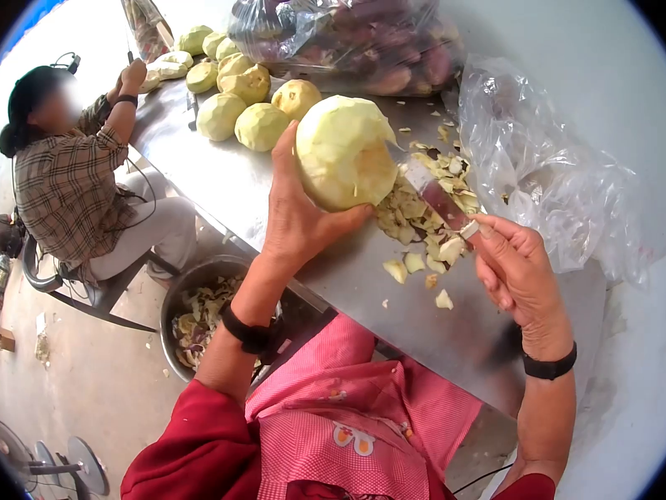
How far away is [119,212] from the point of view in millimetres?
644

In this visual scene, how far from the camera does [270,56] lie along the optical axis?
14.57 inches

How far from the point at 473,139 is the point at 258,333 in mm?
412

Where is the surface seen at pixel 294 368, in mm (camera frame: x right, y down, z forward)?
(-71, 222, 440)

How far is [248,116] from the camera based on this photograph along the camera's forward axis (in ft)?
1.140

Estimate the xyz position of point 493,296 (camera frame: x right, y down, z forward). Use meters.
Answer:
(0.160, 0.045, 0.216)

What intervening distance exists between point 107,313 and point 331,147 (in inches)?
42.85

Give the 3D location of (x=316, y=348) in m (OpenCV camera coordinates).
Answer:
(-0.031, 0.187, 0.464)

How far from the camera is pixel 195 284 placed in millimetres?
1023

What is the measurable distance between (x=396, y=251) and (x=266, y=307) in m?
0.166

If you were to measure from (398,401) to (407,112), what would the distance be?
1.892 ft

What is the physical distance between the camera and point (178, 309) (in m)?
1.010

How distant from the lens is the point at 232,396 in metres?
0.261

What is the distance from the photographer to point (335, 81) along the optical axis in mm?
405

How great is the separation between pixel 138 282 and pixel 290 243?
140.8 cm

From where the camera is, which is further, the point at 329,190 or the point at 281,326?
the point at 281,326

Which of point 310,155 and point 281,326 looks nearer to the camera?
point 310,155

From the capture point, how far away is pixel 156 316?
3.453ft

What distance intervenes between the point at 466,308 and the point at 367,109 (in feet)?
0.824

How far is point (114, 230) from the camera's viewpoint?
2.029 ft
